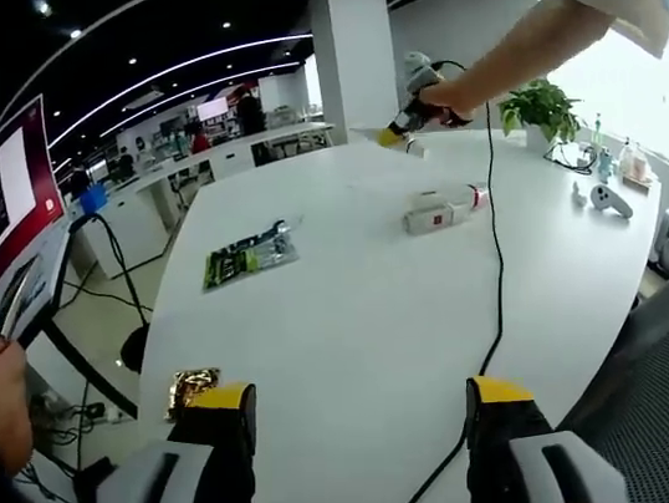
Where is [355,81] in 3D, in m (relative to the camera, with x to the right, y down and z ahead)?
(0.178, -1.807, 2.368)

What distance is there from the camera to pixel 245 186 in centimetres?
82.4

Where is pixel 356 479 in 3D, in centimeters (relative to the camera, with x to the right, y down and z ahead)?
(1.1, 16.2, 13.4)

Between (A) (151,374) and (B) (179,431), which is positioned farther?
(A) (151,374)

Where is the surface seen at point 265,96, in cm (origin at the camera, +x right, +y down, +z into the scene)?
(-167.6, -361.3, 523.5)

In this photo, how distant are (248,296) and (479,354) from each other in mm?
283

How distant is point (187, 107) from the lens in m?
4.740

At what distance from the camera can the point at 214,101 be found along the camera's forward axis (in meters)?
3.969

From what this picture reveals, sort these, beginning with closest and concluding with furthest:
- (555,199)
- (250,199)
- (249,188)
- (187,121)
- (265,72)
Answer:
(555,199) < (250,199) < (249,188) < (187,121) < (265,72)

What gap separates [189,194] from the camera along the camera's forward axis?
3897 mm

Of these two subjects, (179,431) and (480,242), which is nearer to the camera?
(179,431)

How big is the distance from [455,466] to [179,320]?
36.1 cm

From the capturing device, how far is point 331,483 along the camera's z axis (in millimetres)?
134

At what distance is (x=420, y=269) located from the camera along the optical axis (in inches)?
12.69

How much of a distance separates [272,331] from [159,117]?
6611mm

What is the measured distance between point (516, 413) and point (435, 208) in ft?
1.216

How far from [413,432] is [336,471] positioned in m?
0.066

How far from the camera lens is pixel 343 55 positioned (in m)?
2.175

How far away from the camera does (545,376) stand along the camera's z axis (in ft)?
0.521

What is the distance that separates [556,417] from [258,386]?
0.890 feet

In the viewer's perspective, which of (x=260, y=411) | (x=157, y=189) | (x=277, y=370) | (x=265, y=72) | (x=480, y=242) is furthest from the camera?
(x=265, y=72)

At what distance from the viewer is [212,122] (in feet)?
13.556
